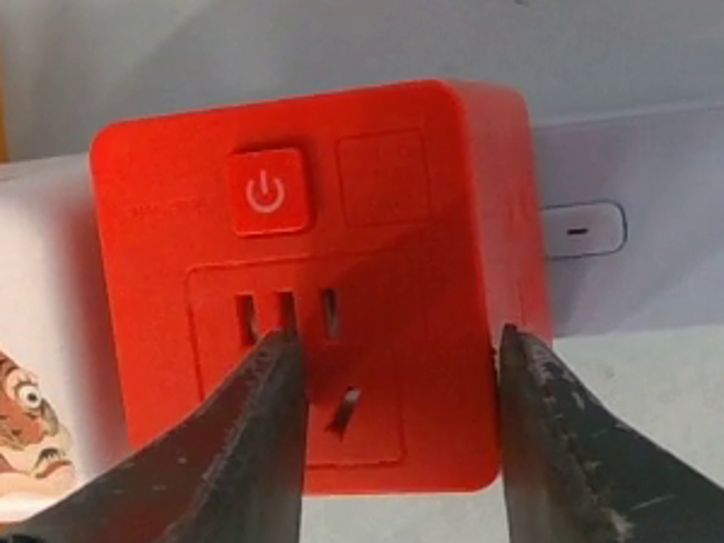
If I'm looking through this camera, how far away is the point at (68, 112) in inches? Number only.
9.8
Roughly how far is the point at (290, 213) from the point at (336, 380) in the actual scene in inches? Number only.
1.0
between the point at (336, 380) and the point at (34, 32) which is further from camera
point at (34, 32)
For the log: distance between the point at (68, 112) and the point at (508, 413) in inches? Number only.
6.2
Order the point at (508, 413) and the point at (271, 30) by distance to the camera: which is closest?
point at (508, 413)
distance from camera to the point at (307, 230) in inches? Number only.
5.8
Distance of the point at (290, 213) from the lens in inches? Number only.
5.8
